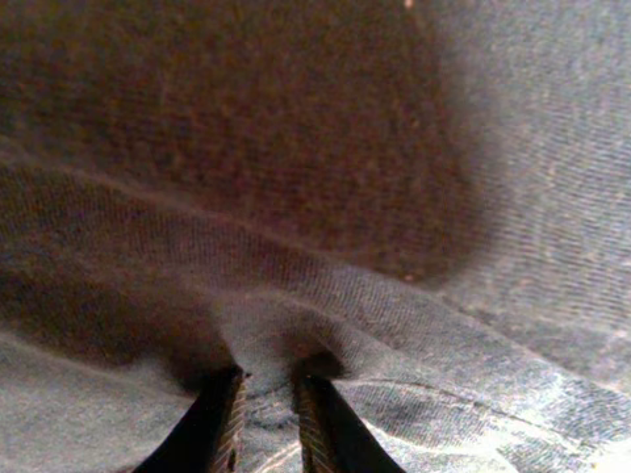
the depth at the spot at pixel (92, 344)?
75 mm
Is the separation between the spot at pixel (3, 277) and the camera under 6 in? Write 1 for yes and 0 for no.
1
